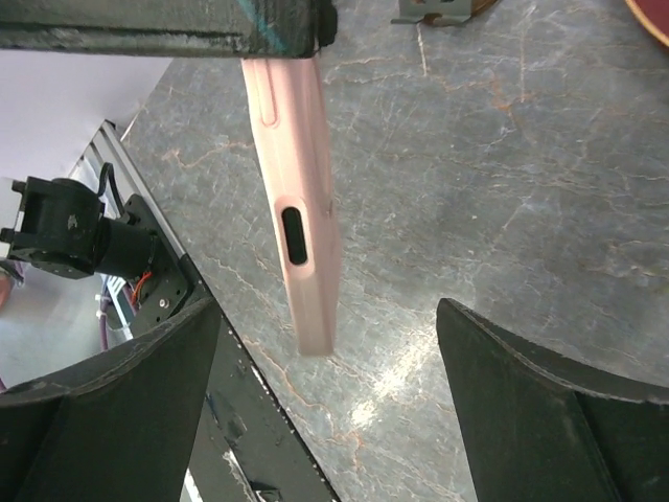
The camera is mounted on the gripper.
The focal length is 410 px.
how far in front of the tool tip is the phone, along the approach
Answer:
0.4 inches.
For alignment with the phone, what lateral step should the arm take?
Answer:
Left: 0.4 inches.
